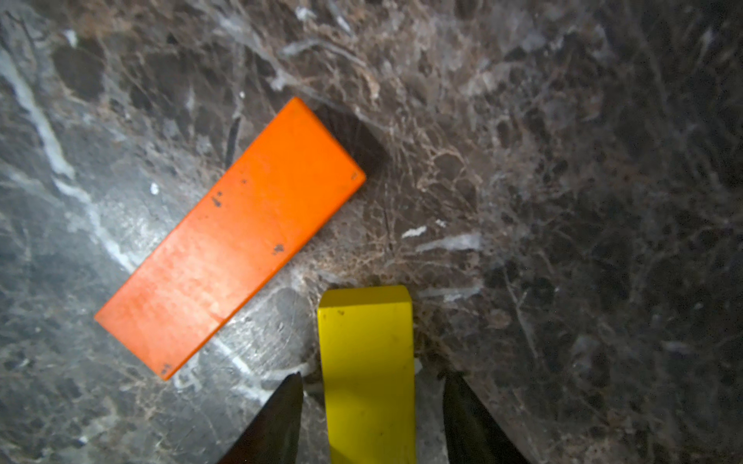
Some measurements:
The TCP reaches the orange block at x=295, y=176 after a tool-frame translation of 2 cm left, 7 cm up and 1 cm forward.
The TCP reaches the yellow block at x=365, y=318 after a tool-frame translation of 0 cm left, 3 cm up and 0 cm back.
